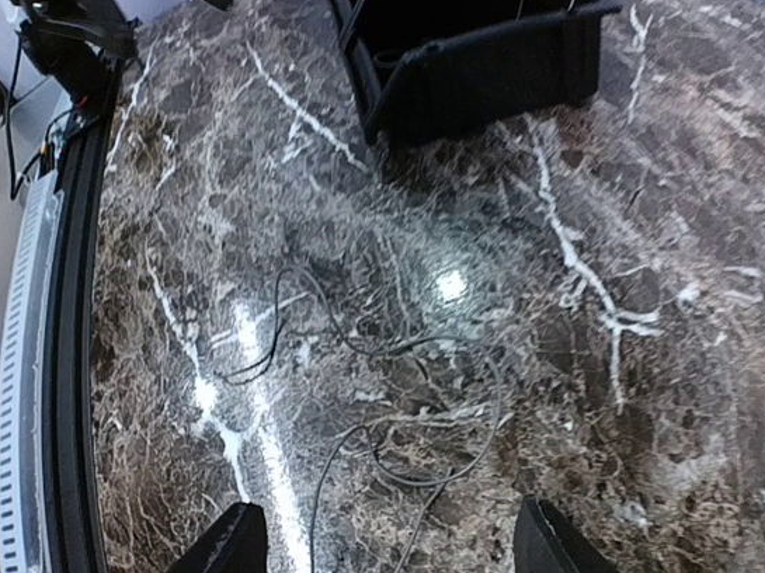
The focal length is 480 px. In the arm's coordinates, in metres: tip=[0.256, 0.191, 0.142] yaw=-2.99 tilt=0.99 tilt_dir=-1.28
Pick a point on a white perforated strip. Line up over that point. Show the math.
White perforated strip: pixel (16, 409)
Where the gripper would land: (450, 533)
Offset right in the image ≈ -0.341 m
Offset up in the image ≈ 0.064 m
Image right, in the arm's axes = (cos(yaw), sin(yaw)) = (cos(-2.99), sin(-2.99)) = (-0.989, -0.151)
Image up, in the arm's axes = (-sin(yaw), cos(yaw)) = (0.151, -0.989)
Move = offset right * image right + offset up * image up = -0.341 * (-0.989, -0.151) + 0.064 * (0.151, -0.989) = (0.347, -0.012) m
Goal = tip + move = (0.256, 0.191) + (0.347, -0.012) = (0.603, 0.179) m
Length of the move = sqrt(0.347^2 + (-0.012)^2) = 0.347 m
Lined up already (within 0.02 m)? 0.347 >= 0.02, so no
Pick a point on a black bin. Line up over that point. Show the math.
Black bin: pixel (486, 58)
Where the gripper would land: (450, 533)
Offset right in the image ≈ 0.046 m
Offset up in the image ≈ 0.245 m
Image right, in the arm's axes = (cos(yaw), sin(yaw)) = (cos(-2.99), sin(-2.99)) = (-0.989, -0.151)
Image up, in the arm's axes = (-sin(yaw), cos(yaw)) = (0.151, -0.989)
Move = offset right * image right + offset up * image up = 0.046 * (-0.989, -0.151) + 0.245 * (0.151, -0.989) = (-0.008, -0.249) m
Goal = tip + move = (0.256, 0.191) + (-0.008, -0.249) = (0.248, -0.058) m
Length of the move = sqrt((-0.008)^2 + (-0.249)^2) = 0.249 m
Lined up already (within 0.02 m)? 0.249 >= 0.02, so no
